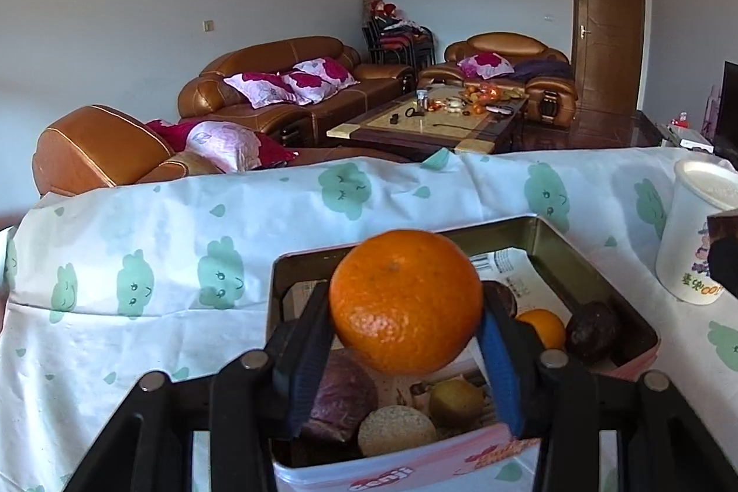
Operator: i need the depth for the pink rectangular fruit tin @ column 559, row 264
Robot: About 247 mm
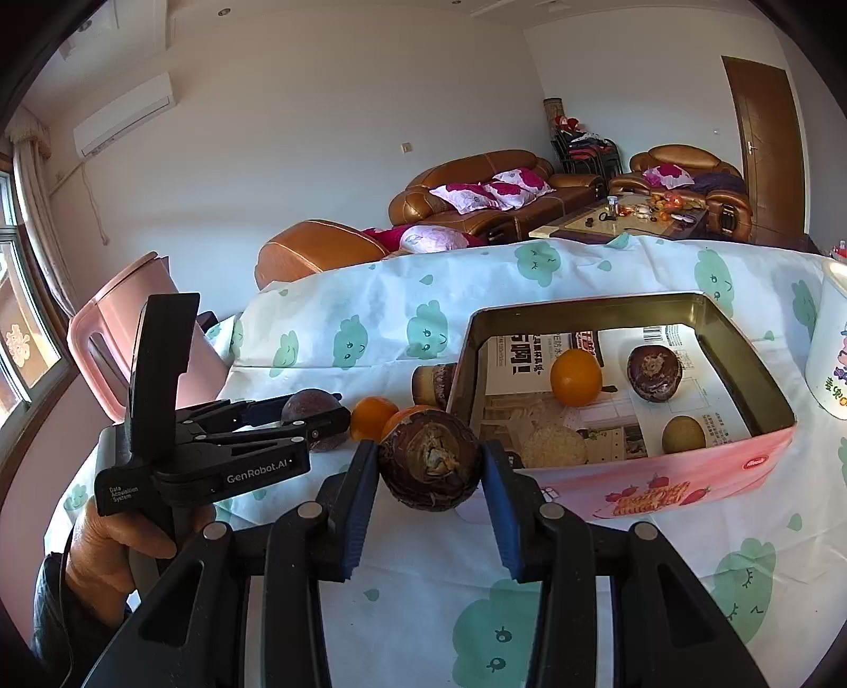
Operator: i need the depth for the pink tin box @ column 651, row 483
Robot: About 113 mm
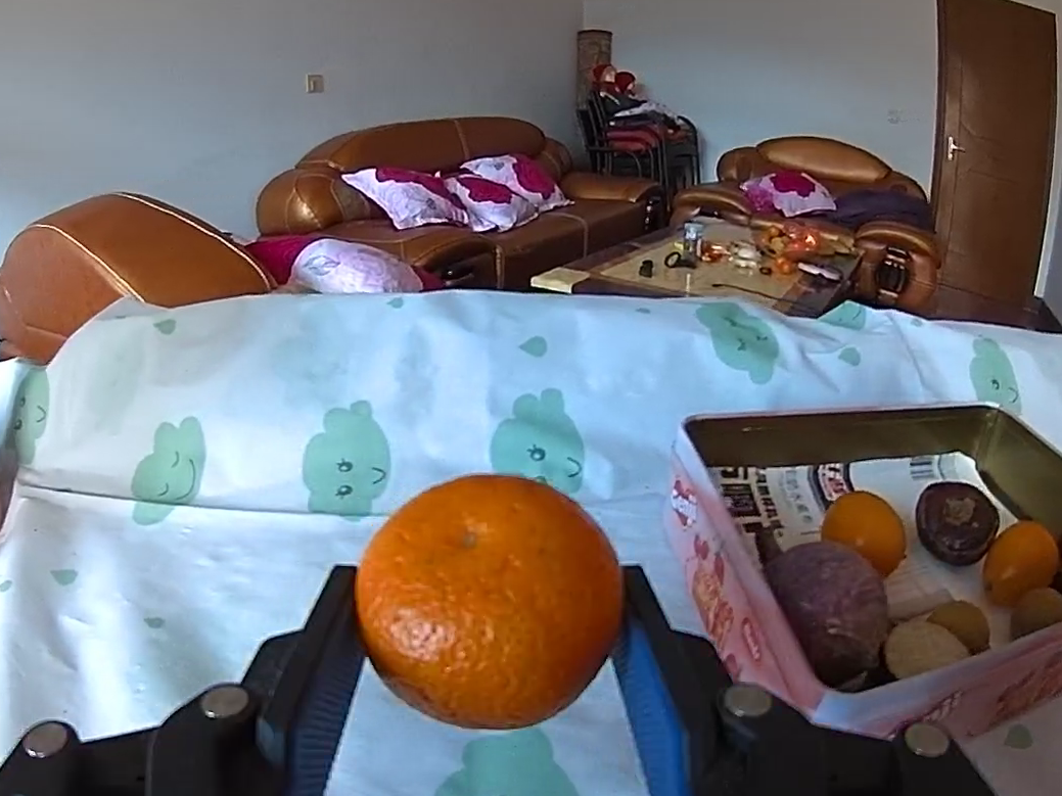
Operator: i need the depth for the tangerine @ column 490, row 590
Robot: About 93 mm
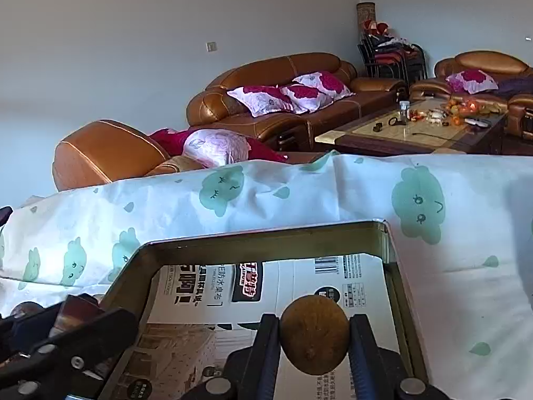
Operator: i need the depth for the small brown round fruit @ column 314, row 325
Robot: About 108 mm
